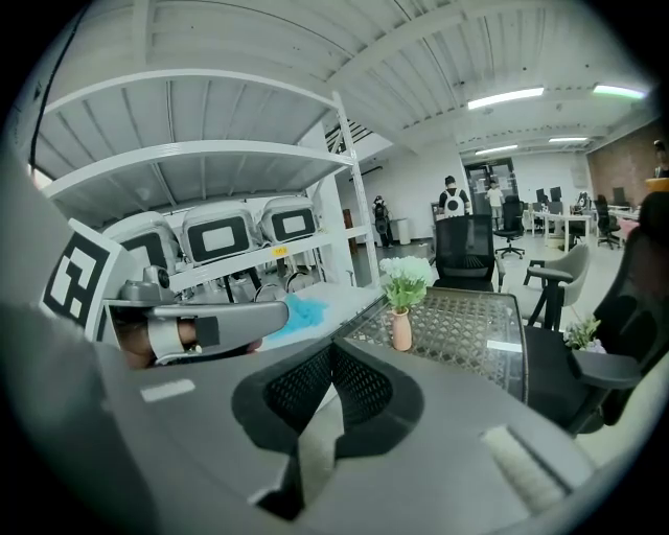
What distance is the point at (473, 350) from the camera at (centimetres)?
33.8
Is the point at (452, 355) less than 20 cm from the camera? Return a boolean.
False
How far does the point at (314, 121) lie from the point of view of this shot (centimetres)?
91.4
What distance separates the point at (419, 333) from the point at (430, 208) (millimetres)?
4107
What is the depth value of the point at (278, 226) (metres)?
0.767
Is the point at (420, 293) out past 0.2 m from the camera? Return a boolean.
True
